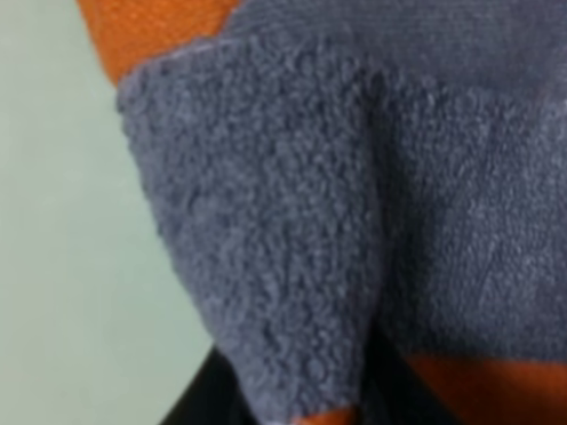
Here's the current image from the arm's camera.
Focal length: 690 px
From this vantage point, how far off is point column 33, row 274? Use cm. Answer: 21.8 cm
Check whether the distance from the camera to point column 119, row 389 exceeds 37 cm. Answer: no
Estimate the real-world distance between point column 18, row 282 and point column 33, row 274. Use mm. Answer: 6 mm
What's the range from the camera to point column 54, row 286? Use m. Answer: 0.217 m
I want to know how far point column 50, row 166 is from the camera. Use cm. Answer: 21.3 cm
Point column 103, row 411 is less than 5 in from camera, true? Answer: no
